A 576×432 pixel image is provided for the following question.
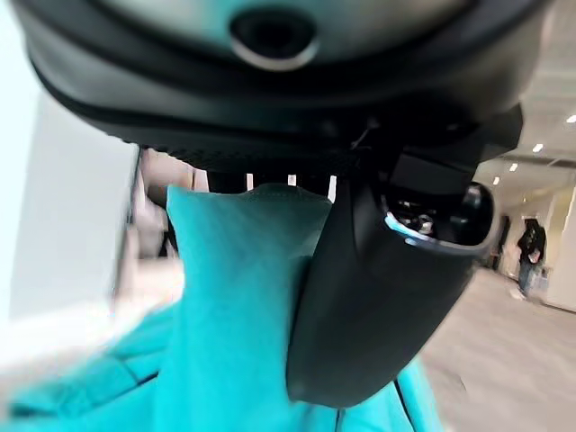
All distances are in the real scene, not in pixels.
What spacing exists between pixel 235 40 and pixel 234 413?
0.091 meters

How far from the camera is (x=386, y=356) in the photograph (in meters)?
0.071

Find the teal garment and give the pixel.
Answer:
(234,306)

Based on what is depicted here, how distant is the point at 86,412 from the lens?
9.6 centimetres

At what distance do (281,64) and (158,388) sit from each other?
9.8 cm

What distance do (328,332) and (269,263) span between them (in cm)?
2.5

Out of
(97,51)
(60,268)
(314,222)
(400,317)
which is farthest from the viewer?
(60,268)

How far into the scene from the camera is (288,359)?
0.081 metres

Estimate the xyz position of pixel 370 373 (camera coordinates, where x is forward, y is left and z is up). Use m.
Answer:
(0.075, -0.019, -0.041)

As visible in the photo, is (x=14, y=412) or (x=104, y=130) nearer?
(x=104, y=130)

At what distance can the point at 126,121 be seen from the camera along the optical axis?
5.0 cm

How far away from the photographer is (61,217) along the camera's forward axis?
24.0 cm

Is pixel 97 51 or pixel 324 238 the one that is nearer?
pixel 97 51

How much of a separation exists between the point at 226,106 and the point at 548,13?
5.3 cm

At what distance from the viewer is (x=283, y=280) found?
79mm

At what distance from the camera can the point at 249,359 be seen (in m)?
0.079

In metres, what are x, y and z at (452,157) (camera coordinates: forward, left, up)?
(0.055, -0.030, 0.014)

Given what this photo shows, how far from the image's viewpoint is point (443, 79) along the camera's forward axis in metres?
0.044
